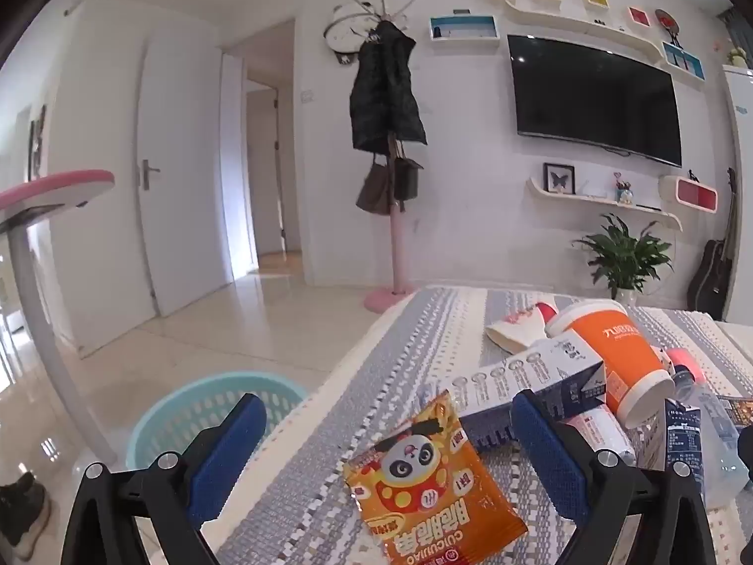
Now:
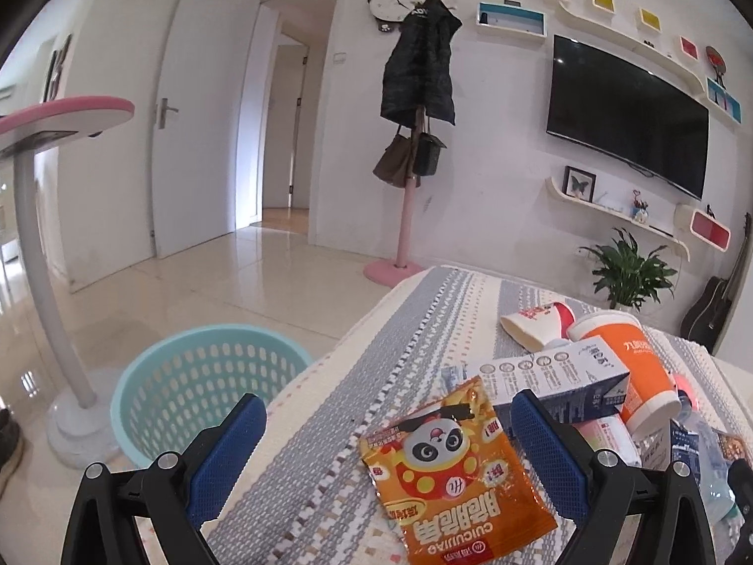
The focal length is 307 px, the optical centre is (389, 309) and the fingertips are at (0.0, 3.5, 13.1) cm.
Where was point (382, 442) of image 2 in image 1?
[362, 463]
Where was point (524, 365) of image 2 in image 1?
[496, 372]
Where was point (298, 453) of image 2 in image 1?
[290, 482]
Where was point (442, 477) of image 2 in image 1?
[417, 490]
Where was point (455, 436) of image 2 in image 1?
[426, 451]
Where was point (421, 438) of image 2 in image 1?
[396, 456]
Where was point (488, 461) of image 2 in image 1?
[456, 471]
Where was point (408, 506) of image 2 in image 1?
[389, 521]
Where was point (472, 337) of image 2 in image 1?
[457, 352]
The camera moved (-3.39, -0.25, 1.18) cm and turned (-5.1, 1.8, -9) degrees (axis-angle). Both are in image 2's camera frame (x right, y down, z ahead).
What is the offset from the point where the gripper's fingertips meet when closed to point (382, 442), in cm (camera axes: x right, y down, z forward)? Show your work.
In image 1: (362, 463)
Lens distortion: too large to triangulate
Depth by eye ≈ 18.2 cm
Right of the camera ≈ -0.4 cm
Down from the camera ≈ 8.4 cm
Offset = (right, down, depth) − fingertips = (-0.4, 8.4, 18.2) − (0.0, 3.5, 13.1) = (-0.4, 4.9, 5.1) cm
If I closed now, would that point be between the fingertips? no
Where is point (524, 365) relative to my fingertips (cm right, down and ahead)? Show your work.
In image 1: (496, 372)
Lens distortion: too large to triangulate
Depth by eye ≈ 20.7 cm
Right of the camera ≈ 9.9 cm
Down from the camera ≈ 4.1 cm
Offset = (right, down, depth) − fingertips = (9.9, 4.1, 20.7) − (0.0, 3.5, 13.1) = (9.9, 0.6, 7.6) cm
If I closed now, would that point be between the fingertips? no
